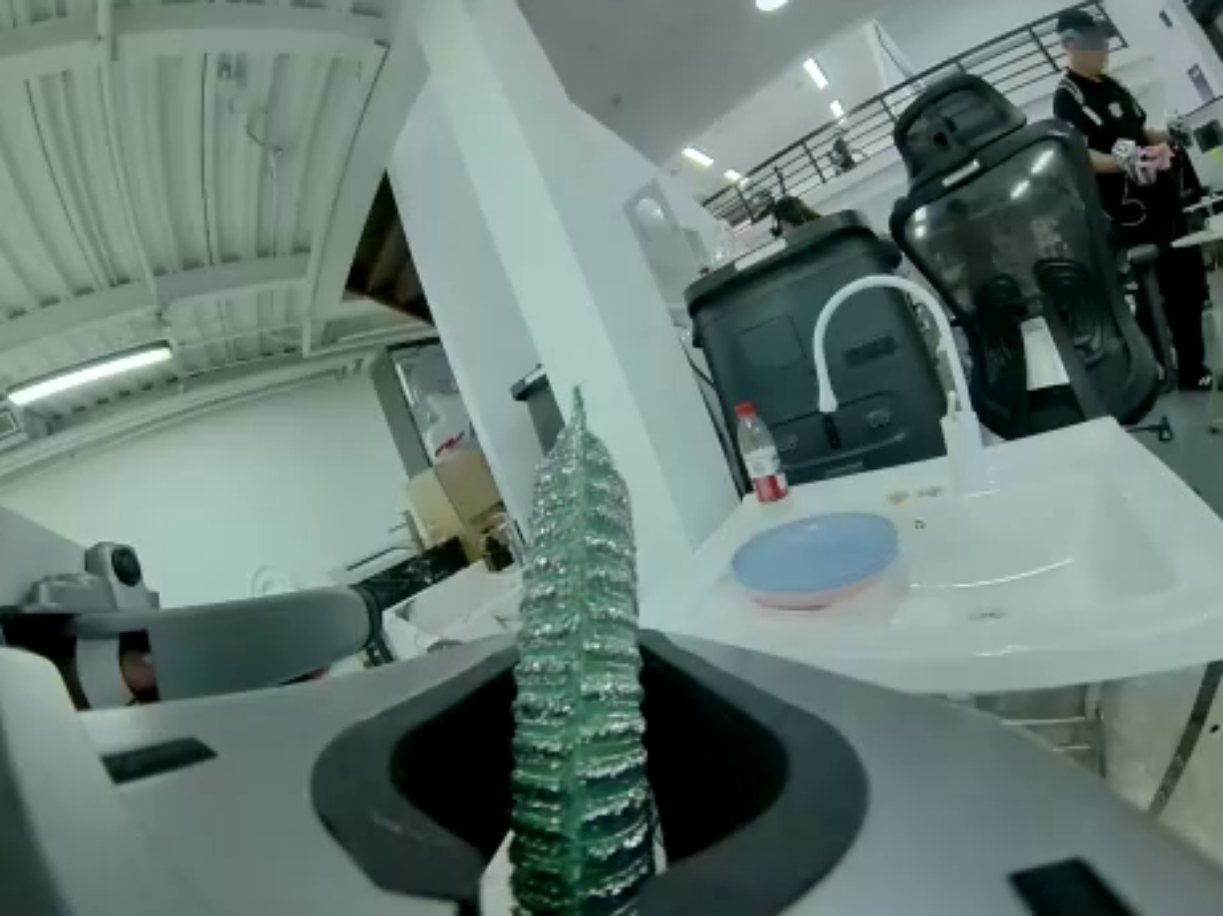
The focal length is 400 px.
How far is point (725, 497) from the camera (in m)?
0.879
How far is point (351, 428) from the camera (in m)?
3.609
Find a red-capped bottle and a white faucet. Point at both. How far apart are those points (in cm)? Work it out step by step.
Red-capped bottle: pixel (762, 455), depth ≈ 70.9 cm
White faucet: pixel (961, 434), depth ≈ 47.5 cm
Gap in the image plane ≈ 24.2 cm
Depth gap = 70.9 - 47.5 = 23.4 cm
Total distance = sqrt(gap in the image plane^2 + depth gap^2) = sqrt(24.2^2 + 23.4^2) = 33.7 cm
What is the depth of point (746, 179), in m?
5.358
